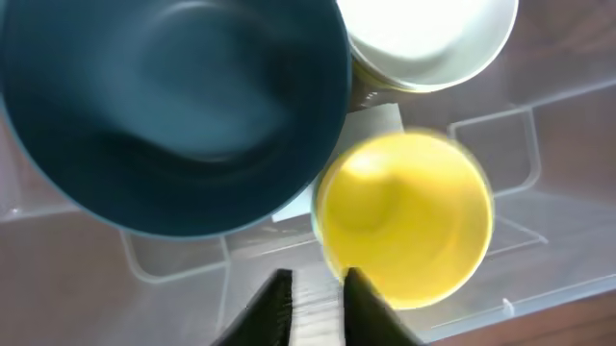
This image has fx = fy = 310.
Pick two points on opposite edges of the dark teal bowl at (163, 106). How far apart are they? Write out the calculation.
Actual size: about 15.8 cm
Opposite edges: (9, 118), (344, 118)
Size in pixels = 344 - 9 = 335 px
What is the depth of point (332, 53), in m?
0.17
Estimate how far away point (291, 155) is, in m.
0.20
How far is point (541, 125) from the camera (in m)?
0.28
